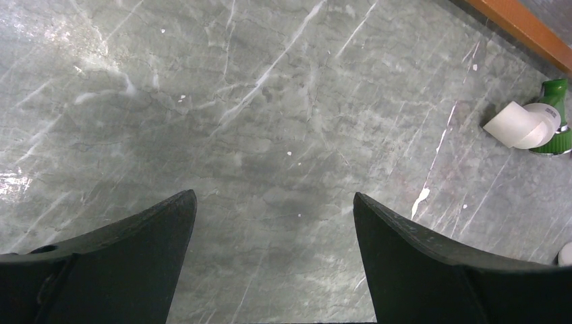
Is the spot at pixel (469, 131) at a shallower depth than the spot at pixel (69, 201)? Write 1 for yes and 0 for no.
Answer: 0
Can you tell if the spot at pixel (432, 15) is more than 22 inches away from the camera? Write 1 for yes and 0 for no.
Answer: 0
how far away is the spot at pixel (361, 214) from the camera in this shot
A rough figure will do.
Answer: 5 inches.
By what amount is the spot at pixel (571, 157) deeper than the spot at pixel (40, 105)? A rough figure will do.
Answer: 13 inches.
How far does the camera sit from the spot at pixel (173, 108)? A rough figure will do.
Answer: 6 inches.
